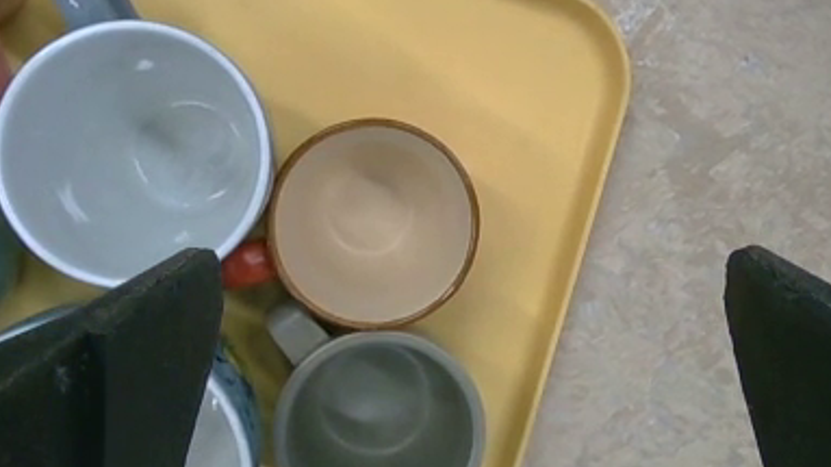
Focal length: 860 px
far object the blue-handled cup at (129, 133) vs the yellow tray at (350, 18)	the yellow tray
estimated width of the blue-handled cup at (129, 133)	0.07m
